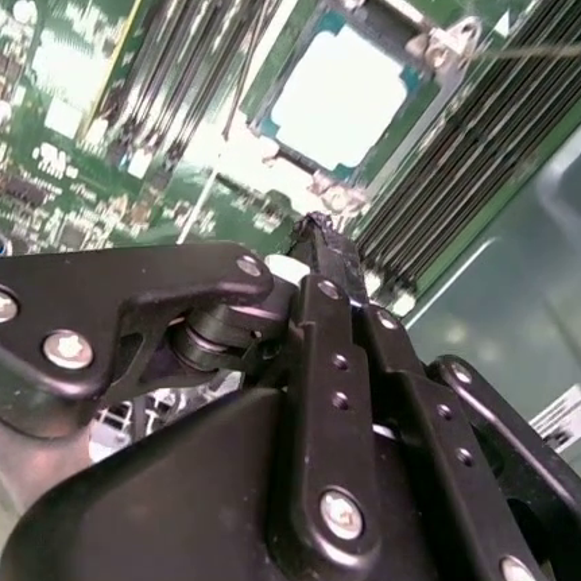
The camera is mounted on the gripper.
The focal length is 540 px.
the cpu @ (340,95) grasp width	43mm.
the cpu @ (340,95) depth estimate	211mm.
